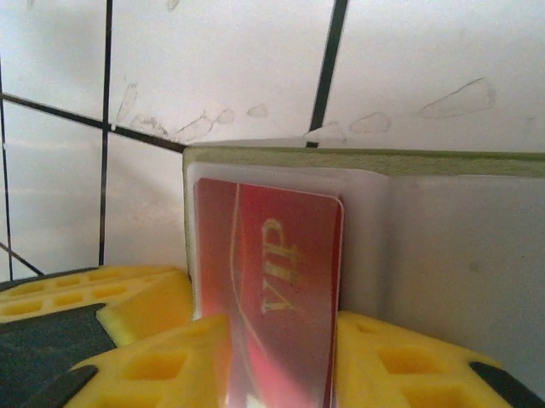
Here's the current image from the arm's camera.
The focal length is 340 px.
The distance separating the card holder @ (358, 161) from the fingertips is 5.1 centimeters.
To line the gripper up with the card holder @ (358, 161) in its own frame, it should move 2.1 centimeters right and 4.3 centimeters up.
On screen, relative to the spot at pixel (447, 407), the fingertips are higher.
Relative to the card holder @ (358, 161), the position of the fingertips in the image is lower.
